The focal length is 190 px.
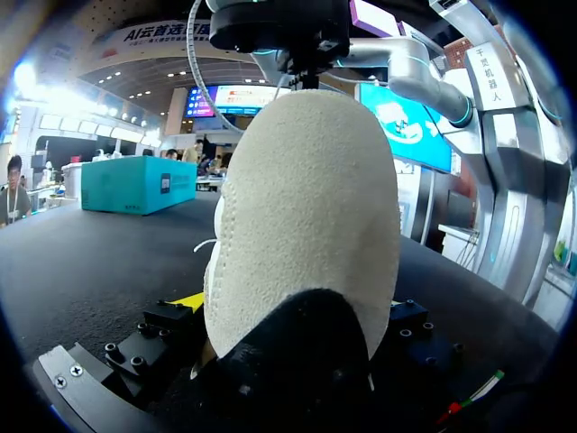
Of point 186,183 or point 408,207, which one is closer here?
point 186,183

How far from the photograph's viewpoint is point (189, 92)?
5253 millimetres

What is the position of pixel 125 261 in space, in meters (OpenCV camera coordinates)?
(-0.190, 0.047, 0.161)

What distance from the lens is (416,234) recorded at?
1.71 metres

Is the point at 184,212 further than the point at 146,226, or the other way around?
the point at 184,212

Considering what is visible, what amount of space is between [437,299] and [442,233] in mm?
2072

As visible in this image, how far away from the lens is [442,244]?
158.8 centimetres

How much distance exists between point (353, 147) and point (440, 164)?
1.98m

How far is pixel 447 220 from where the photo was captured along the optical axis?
1481 mm

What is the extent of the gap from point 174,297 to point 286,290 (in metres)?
0.13

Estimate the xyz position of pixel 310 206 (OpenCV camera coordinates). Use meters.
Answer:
(0.006, -0.004, 0.051)

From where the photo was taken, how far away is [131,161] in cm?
32.2

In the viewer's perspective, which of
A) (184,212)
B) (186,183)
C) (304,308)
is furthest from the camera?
(186,183)

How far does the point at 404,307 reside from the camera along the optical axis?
0.07m

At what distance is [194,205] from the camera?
55.0 cm

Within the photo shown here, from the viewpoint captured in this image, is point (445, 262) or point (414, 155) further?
point (414, 155)

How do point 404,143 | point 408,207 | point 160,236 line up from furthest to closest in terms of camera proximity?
point 408,207 > point 404,143 > point 160,236

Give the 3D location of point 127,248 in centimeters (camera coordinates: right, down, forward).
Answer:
(-21.7, 3.7, 19.1)

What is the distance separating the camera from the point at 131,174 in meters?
0.33

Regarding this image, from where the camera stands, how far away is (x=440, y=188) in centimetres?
146.7

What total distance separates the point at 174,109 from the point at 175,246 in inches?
294.83

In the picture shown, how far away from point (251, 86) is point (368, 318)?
7.48 m
